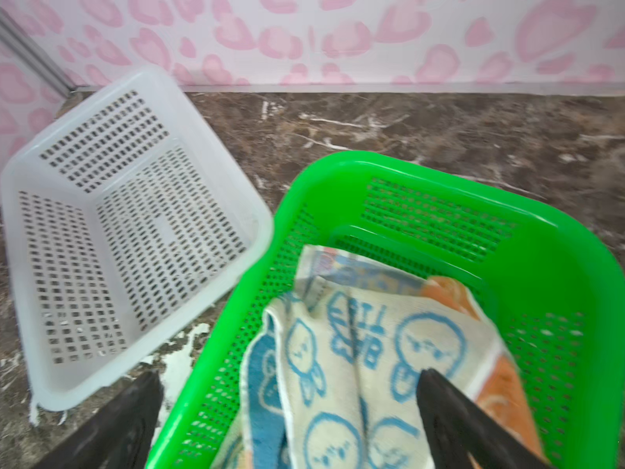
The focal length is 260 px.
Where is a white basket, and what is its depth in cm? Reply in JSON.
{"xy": [137, 215], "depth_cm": 42.4}
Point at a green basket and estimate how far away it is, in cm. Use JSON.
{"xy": [368, 204], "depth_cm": 30.6}
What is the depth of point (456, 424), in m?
0.07
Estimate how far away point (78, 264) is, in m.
0.36
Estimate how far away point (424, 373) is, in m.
0.09
